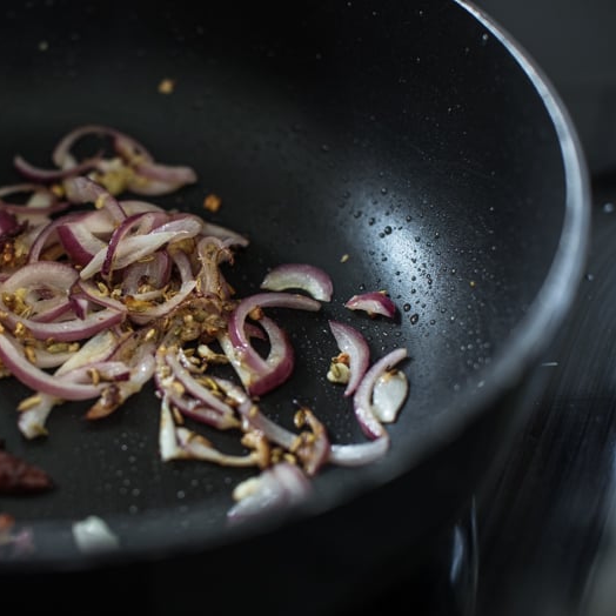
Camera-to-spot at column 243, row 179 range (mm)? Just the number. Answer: 506
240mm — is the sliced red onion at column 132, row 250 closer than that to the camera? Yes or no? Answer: no
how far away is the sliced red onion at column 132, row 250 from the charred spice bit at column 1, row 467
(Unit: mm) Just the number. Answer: 85
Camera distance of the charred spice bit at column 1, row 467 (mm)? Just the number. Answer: 413
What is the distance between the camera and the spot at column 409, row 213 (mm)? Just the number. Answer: 474
